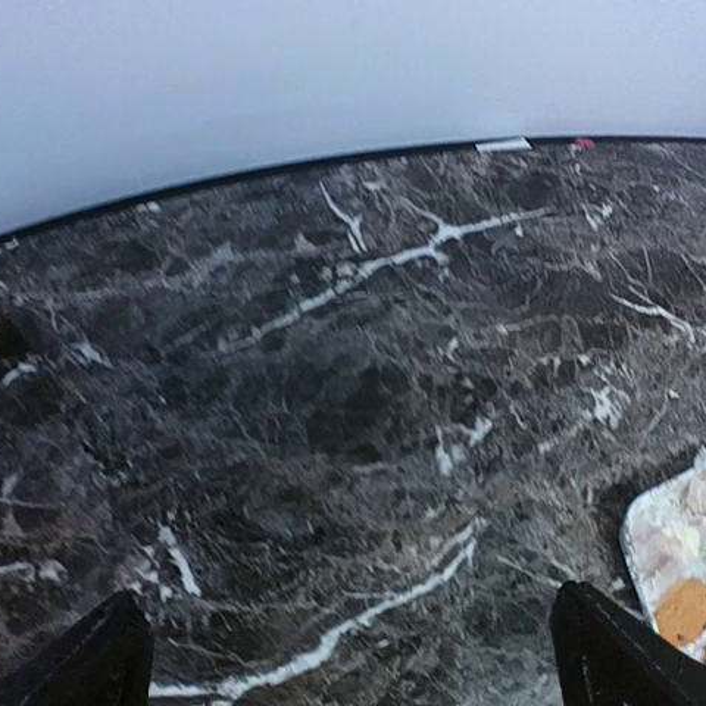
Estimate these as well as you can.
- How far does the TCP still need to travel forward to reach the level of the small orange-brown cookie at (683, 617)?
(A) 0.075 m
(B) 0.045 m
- A
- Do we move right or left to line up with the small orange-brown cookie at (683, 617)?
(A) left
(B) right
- B
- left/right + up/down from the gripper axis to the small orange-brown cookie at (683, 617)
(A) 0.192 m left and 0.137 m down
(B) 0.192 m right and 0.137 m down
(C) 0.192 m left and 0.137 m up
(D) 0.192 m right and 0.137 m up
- B
